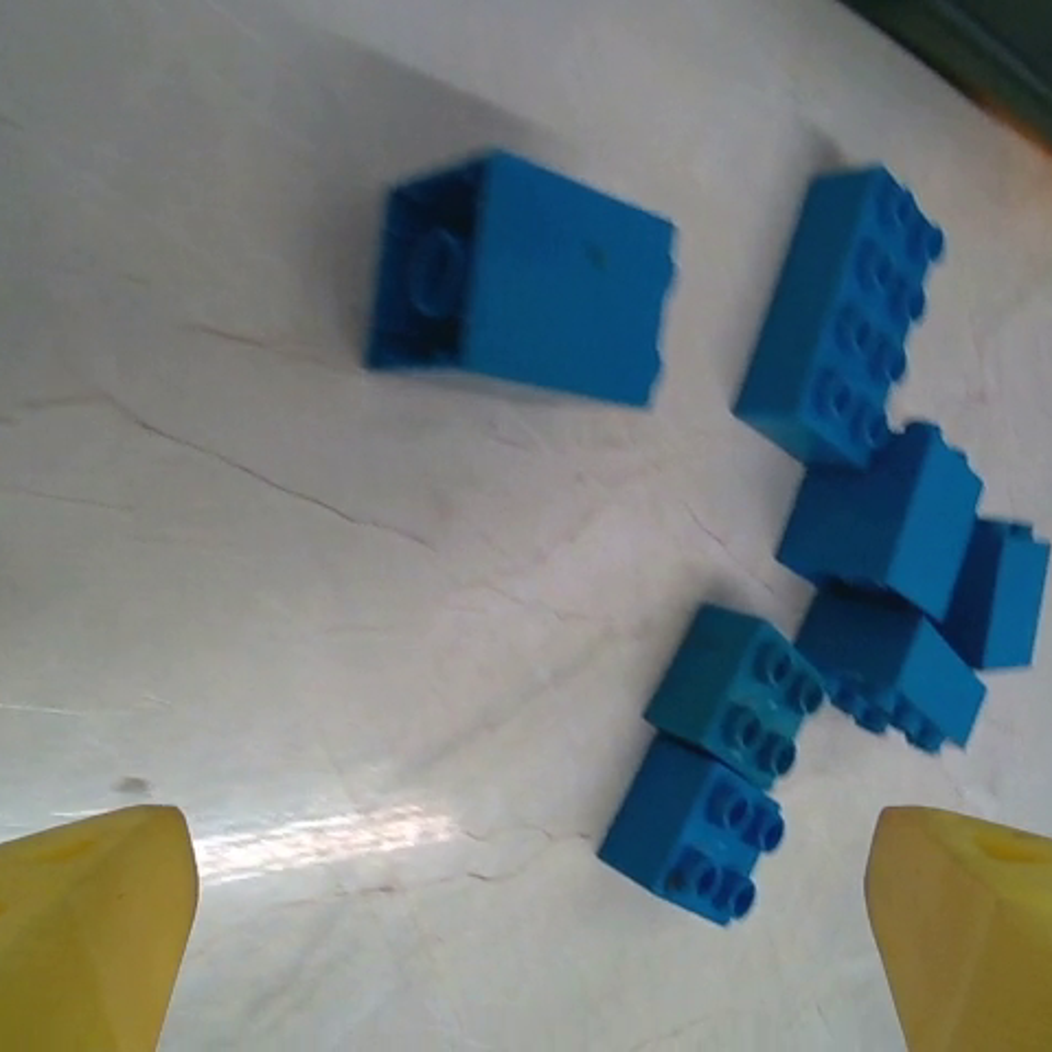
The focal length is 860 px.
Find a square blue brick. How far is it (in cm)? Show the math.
Location: (884, 527)
Edge pixels: (802, 483), (970, 532)
Span in the image = √((970 − 802)² + (532 − 483)²) = 175 px
Real span ≈ 4.3 cm
Distance = focal length × real span / span in the image = 860 × 4.3 / 175 = 21.1 cm
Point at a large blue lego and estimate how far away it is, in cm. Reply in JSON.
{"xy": [691, 833], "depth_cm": 18.7}
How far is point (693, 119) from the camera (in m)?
0.185
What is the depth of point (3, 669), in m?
0.120
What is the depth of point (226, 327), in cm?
13.2
